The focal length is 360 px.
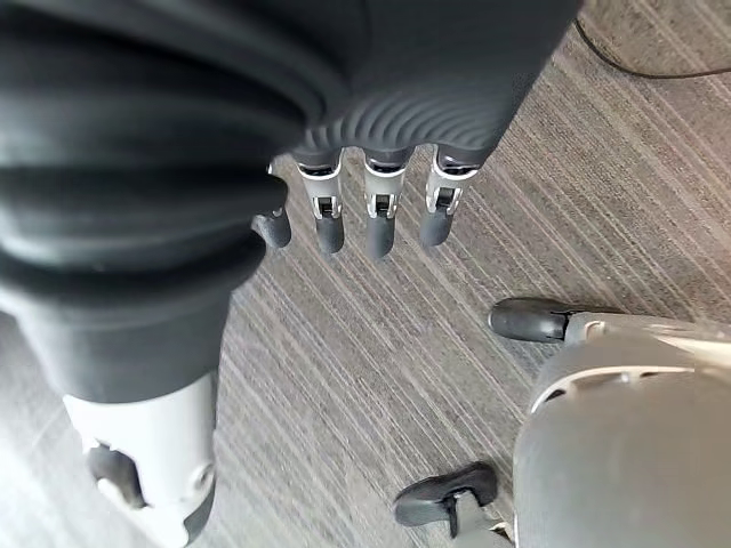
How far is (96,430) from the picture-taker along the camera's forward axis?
0.073 metres

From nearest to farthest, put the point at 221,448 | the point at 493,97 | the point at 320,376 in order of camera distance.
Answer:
the point at 493,97 < the point at 320,376 < the point at 221,448

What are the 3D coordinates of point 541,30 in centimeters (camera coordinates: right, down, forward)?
(3.9, -5.3, 7.3)

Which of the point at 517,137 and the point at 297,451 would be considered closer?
the point at 517,137

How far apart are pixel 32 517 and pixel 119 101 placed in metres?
1.684

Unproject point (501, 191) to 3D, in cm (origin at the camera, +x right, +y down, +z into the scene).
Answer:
(23.6, -15.4, 55.5)

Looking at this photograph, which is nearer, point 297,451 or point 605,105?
point 605,105

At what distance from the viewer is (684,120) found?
49.3 centimetres

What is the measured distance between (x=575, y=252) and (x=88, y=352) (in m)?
0.629

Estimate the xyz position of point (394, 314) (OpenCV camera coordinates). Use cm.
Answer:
(8.3, 4.2, 64.6)

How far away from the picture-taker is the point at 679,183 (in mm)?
505

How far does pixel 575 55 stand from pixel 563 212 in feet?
0.736

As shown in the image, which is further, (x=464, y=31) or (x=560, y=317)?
(x=560, y=317)

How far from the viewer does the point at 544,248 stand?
55.8cm

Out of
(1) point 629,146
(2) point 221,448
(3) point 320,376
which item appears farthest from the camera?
(2) point 221,448

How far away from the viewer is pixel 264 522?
0.877 meters

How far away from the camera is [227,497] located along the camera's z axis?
90.9 cm

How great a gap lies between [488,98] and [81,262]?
9.3cm

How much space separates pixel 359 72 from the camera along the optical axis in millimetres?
68

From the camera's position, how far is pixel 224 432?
865mm

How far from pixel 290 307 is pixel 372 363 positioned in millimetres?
196

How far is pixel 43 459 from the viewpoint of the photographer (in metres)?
1.093

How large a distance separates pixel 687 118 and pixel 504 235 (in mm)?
280
